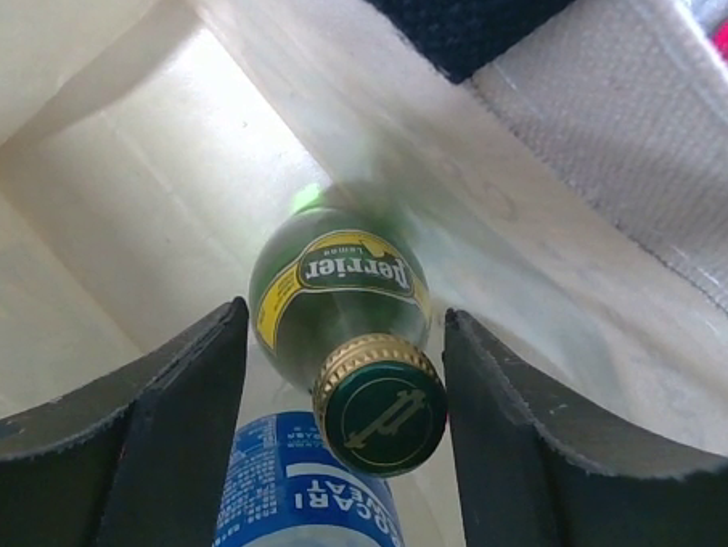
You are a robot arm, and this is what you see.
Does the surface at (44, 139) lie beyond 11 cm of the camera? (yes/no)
Yes
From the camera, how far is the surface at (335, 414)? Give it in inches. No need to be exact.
5 in.
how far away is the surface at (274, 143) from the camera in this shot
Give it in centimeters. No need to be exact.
Maybe 30 cm.
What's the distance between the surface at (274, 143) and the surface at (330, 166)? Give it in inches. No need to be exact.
Approximately 1 in.
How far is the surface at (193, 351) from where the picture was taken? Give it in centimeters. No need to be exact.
About 11 cm from the camera.
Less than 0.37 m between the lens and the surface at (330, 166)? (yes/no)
Yes
